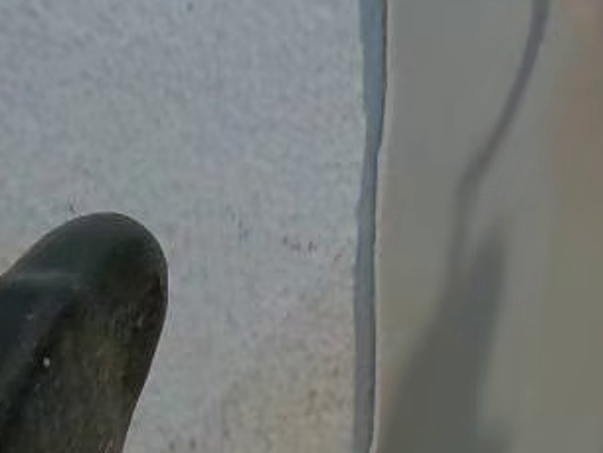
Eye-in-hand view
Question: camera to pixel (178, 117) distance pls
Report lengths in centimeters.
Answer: It's about 15.1 cm away.

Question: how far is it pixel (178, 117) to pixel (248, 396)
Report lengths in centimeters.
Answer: Roughly 6.3 cm in a straight line.

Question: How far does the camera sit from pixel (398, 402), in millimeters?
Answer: 194 mm, roughly.

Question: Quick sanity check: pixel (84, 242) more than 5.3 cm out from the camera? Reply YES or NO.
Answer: YES

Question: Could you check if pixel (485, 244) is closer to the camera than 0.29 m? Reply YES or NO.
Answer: YES

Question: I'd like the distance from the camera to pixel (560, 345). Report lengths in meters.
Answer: Roughly 0.212 m.

